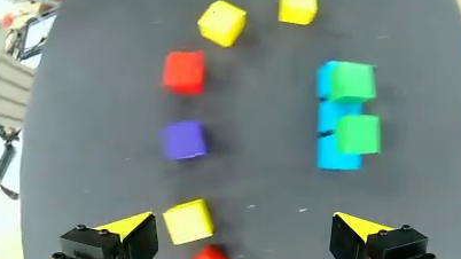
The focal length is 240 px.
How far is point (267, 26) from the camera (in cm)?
24.7
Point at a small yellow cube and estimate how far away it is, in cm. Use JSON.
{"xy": [297, 1], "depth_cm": 22.3}
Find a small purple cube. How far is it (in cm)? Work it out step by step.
Pixel: (182, 136)
Opposite edges: (164, 143), (203, 137)
Apparent size = √((203 - 164)² + (143 - 137)²) = 39 px
Physical size ≈ 3.4 cm
Distance from the camera = focal length · physical size / apparent size = 240 · 3.4 / 39 = 20.9 cm
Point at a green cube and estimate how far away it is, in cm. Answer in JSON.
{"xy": [358, 131], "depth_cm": 17.9}
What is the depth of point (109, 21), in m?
0.233
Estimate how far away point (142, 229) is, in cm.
9.0
